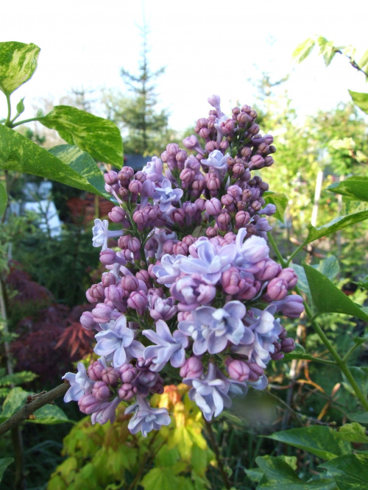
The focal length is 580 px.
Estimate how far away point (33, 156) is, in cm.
23.7
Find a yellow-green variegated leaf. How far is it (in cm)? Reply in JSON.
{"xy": [87, 133], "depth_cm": 30.5}
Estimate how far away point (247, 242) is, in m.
0.211
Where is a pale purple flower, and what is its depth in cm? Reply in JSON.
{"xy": [216, 327], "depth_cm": 19.6}
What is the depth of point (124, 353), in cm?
21.8
